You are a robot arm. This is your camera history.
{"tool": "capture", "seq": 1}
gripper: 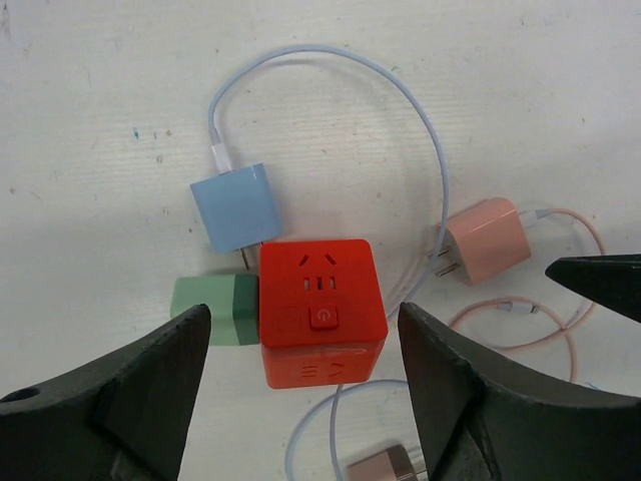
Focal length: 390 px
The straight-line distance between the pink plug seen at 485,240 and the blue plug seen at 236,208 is 6in.
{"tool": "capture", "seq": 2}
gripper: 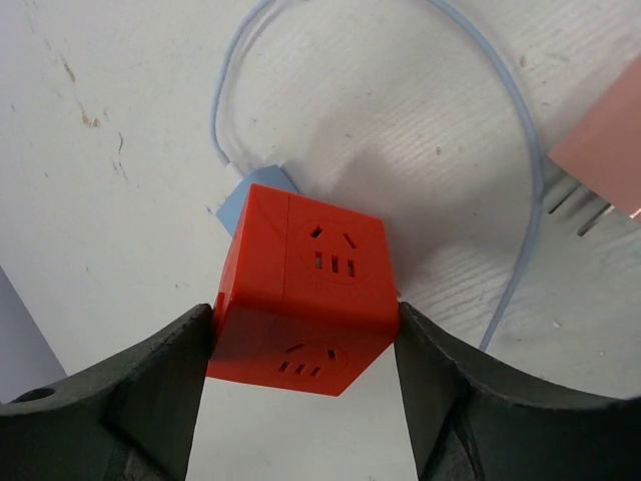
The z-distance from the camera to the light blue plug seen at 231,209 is 8in.
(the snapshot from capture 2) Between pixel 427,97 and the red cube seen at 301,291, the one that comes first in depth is the red cube seen at 301,291.
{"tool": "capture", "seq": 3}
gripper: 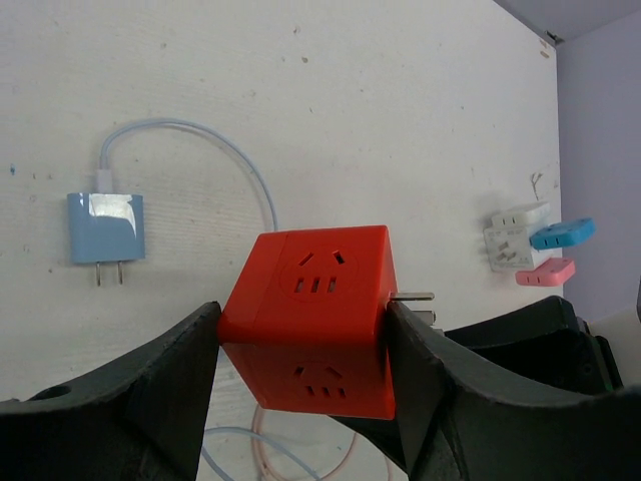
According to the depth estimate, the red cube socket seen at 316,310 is 5in from the camera.
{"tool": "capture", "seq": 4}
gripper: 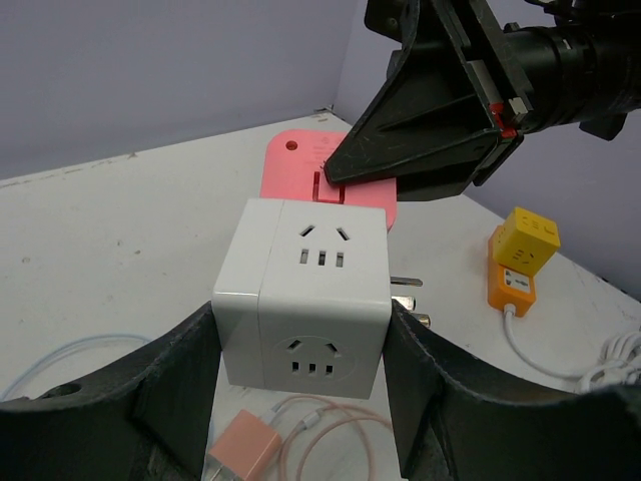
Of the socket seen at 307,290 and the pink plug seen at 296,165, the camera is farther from the pink plug.
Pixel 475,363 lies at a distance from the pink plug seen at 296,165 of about 5in.
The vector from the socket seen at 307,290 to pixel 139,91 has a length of 24in.
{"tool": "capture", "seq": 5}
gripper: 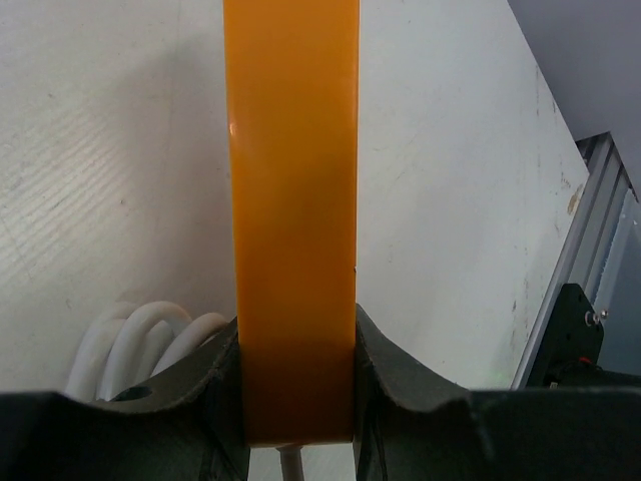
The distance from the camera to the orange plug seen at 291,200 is 4in.
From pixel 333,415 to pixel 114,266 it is 4in.
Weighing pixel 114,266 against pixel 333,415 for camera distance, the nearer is pixel 333,415.
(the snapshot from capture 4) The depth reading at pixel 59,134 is 22in.
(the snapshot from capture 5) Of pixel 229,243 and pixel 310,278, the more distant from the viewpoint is pixel 229,243.
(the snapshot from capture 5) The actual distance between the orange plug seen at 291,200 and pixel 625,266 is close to 18in.
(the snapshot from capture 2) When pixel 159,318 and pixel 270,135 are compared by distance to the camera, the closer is pixel 270,135.
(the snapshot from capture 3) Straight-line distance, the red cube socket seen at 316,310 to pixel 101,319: 7in.
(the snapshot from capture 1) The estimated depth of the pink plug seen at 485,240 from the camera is 9in.
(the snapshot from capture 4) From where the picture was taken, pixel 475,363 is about 3in away.
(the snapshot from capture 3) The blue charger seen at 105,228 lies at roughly 9in from the camera.
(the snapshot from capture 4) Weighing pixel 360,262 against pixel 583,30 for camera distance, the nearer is pixel 360,262.
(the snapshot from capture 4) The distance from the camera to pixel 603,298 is 22in.
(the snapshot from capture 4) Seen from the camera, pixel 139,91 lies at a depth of 23in.
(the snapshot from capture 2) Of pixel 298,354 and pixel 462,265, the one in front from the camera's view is pixel 298,354.
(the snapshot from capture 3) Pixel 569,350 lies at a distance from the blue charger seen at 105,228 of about 10in.
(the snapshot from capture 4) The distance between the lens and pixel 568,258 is 25in.
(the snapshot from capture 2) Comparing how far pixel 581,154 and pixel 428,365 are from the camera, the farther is pixel 581,154.
